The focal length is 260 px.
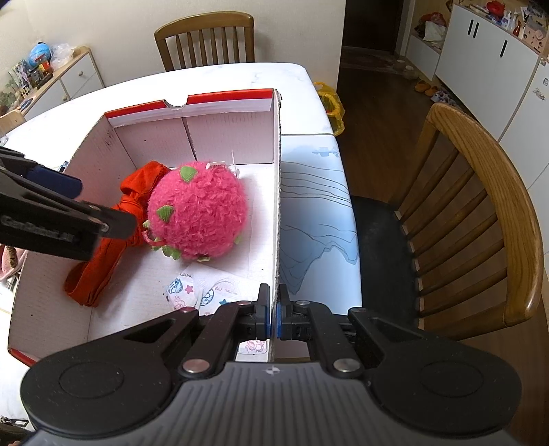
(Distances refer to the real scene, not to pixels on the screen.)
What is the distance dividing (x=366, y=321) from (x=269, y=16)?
4.048ft

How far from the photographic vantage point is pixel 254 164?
0.307 metres

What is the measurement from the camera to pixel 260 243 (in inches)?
9.93

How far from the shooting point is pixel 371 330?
6.9 cm

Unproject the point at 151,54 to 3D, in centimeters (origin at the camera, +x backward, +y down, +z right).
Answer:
(-94.2, -84.3, -59.2)

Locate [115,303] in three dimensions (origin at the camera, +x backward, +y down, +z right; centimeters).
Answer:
(-22.3, 8.2, -16.4)

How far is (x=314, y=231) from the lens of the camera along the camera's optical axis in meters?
0.261

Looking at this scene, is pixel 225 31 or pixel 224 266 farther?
pixel 225 31

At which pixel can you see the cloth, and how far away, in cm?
(137, 192), 24.8 cm

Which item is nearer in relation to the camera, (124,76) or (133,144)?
(133,144)

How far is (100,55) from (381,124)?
1.741m

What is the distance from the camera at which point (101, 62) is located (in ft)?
2.954

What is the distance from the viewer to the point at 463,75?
131.1 centimetres

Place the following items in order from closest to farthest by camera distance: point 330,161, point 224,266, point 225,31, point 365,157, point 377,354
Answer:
point 377,354, point 224,266, point 330,161, point 225,31, point 365,157

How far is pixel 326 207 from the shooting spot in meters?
0.276

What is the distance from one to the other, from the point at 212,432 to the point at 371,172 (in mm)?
1391

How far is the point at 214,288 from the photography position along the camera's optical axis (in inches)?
9.09

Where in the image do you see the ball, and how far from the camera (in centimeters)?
(199,213), 20.2 centimeters

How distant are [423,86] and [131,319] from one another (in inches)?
98.64
